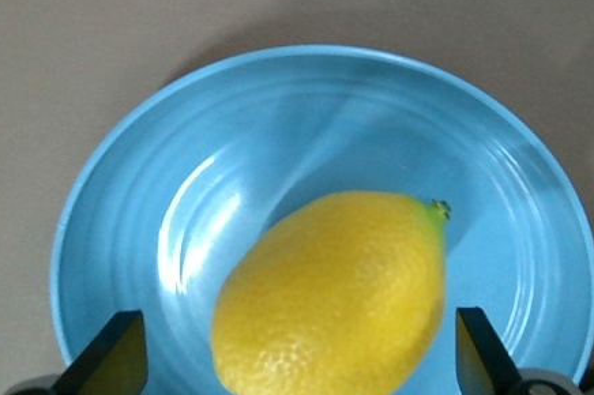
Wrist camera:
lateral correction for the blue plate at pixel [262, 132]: left
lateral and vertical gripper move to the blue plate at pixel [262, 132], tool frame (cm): left: 1.5, then up: 5.4
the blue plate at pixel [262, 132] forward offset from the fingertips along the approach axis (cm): 3.0
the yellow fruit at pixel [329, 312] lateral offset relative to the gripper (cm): right: 0.8
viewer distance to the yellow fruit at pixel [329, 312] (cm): 15.3
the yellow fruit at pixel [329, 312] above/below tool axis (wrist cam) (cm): up: 0.7
